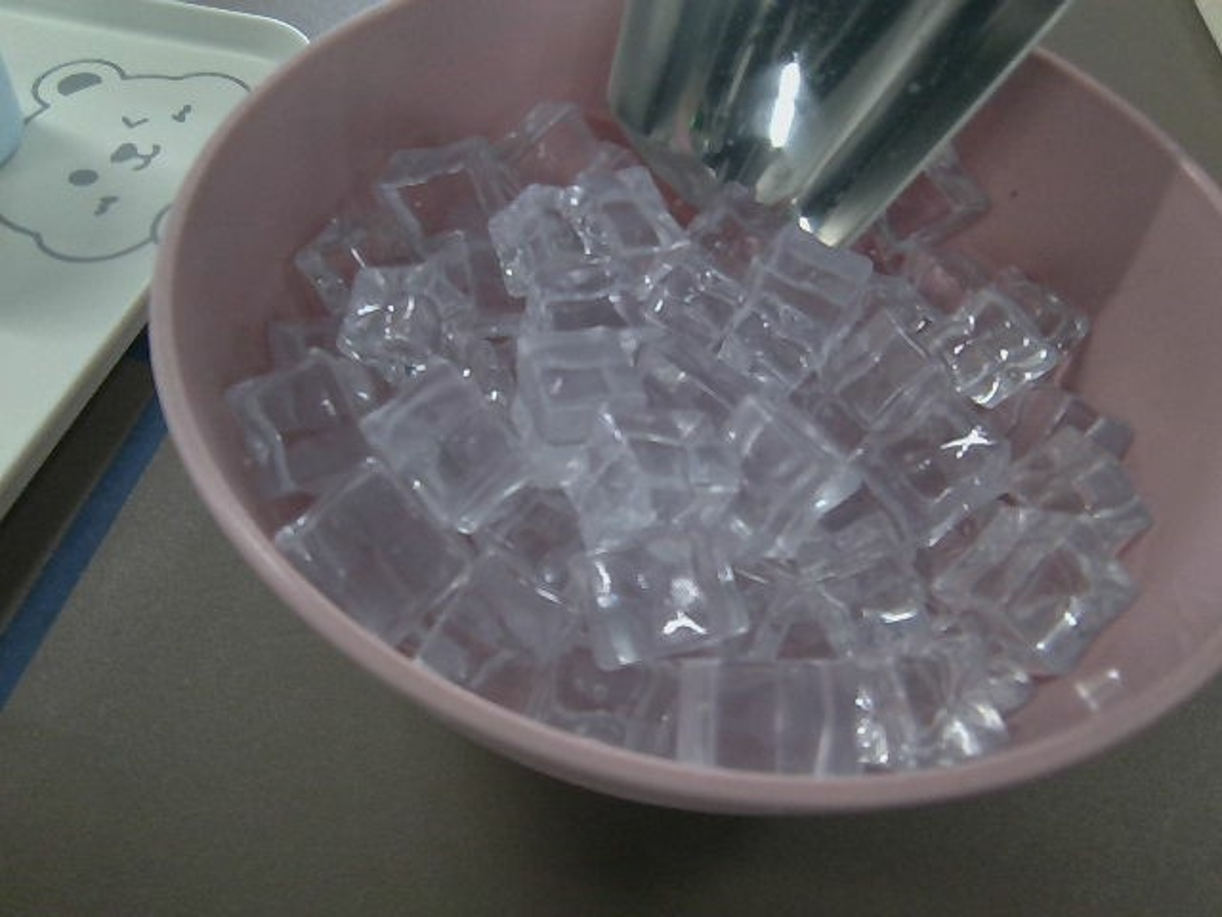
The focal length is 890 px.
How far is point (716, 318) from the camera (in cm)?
19.5
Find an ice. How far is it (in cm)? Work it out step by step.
Location: (367, 543)
Edge pixels: (321, 497), (436, 609)
Size in pixels = sqrt((436 - 321)**2 + (609 - 497)**2) = 161 px
Actual size ~ 2.7 cm
Depth = focal length * actual size / size in pixels = 890 * 2.7 / 161 = 14.9 cm
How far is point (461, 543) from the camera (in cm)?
15.8
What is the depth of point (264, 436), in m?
0.154
